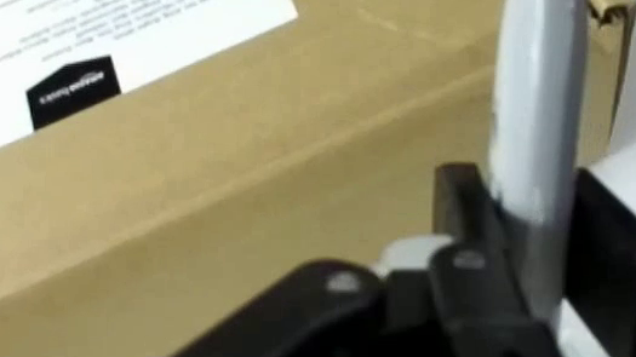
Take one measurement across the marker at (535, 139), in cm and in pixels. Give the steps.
Physical span: about 1.4 cm
Endpoints: (490, 135), (577, 143)
Apparent span = sqrt((577 - 490)^2 + (143 - 135)^2) = 87 px
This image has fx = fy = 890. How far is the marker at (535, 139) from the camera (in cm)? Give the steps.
Distance from the camera = focal length * physical span / apparent span = 890 * 1.4 / 87 = 14.3 cm
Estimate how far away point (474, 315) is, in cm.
11.2
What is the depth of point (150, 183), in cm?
24.1
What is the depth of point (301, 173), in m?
0.24
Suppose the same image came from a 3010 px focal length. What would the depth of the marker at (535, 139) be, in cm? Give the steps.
Distance from the camera = focal length * physical span / apparent span = 3010 * 1.4 / 87 = 48.4 cm
